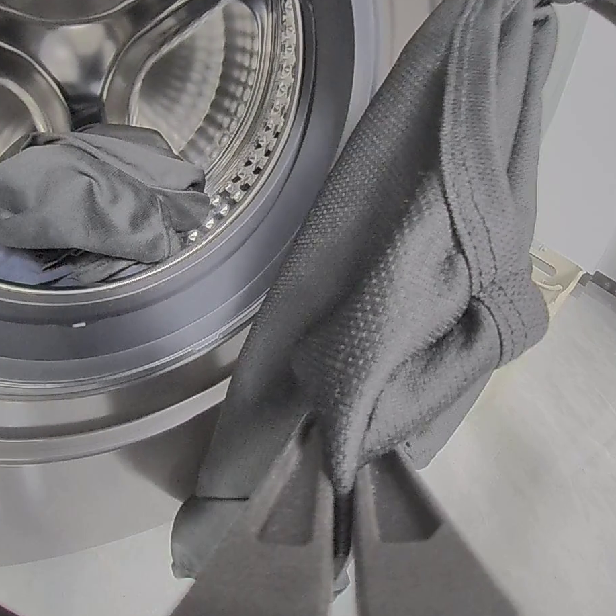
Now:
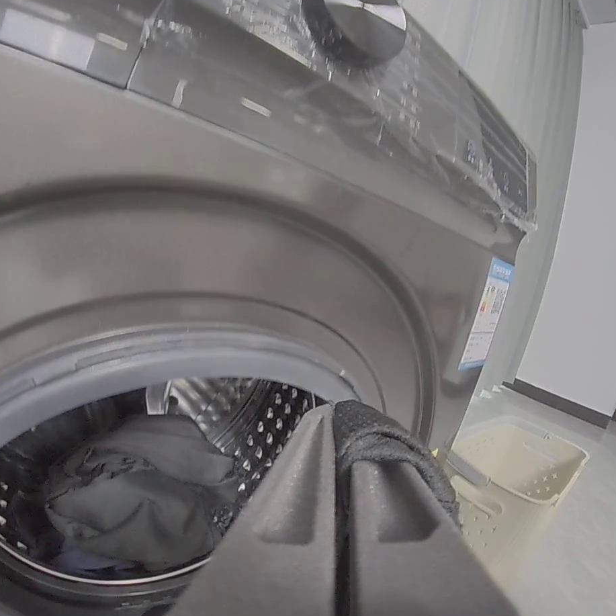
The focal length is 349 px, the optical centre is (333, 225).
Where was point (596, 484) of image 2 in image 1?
[574, 330]
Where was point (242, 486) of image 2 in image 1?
[213, 200]
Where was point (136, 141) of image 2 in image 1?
out of view
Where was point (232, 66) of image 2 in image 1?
out of view
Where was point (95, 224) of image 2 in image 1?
out of view
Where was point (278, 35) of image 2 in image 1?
out of view
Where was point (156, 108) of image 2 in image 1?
out of view
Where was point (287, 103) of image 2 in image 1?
out of view
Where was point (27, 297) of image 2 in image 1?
out of view
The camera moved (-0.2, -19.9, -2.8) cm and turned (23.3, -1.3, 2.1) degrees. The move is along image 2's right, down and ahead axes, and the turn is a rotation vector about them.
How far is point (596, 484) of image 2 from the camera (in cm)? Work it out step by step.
Match in image 1: (574, 330)
Lens distortion: too large to triangulate
Depth ≈ 102.0 cm
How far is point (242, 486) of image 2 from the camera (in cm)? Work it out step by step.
Match in image 1: (213, 200)
Lens distortion: too large to triangulate
Depth ≈ 35.6 cm
